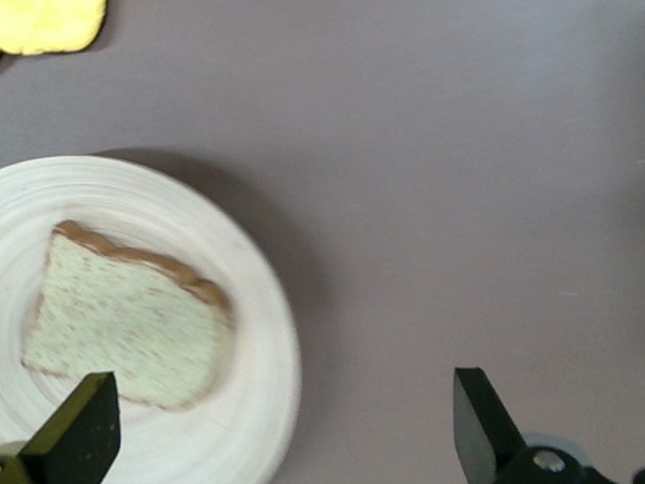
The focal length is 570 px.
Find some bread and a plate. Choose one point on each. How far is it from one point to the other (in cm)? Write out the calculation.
Bread: at (130, 311), depth ≈ 40.0 cm
Plate: at (194, 465), depth ≈ 42.4 cm
Offset across the image ≈ 12.8 cm
Depth offset = 42.4 - 40.0 = 2.4 cm
Distance = sqrt(offset across the image^2 + depth offset^2) = sqrt(12.8^2 + 2.4^2) = 13.0 cm
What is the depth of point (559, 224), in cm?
40.7
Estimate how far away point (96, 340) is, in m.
0.408
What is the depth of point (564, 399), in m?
0.424
